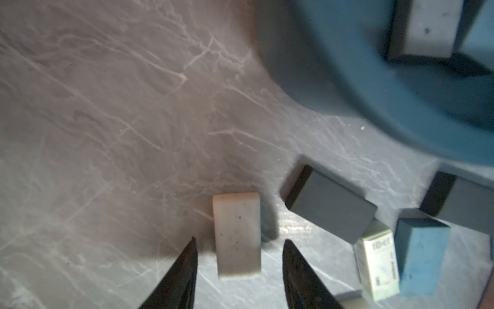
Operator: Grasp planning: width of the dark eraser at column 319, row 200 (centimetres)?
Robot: 2.4 cm
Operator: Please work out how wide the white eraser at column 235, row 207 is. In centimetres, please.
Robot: 2.4 cm
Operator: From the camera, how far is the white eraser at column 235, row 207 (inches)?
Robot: 3.5 in
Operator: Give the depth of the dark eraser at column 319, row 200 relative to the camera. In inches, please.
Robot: 3.6 in
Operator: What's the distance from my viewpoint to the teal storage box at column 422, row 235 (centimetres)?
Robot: 9.9 cm
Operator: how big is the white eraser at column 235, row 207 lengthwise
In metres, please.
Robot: 0.046 m
